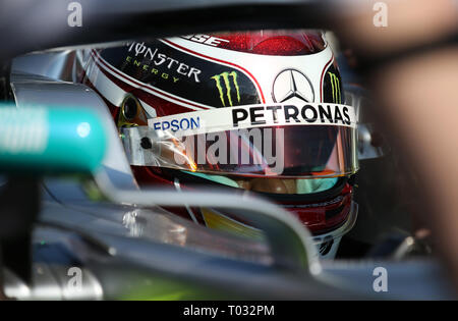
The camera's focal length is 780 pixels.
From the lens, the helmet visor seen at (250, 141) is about 800mm away.
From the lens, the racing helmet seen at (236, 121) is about 796mm away.
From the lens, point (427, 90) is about 462mm away.
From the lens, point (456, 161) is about 465mm away.
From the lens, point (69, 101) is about 660mm away.
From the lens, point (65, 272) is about 543mm away.
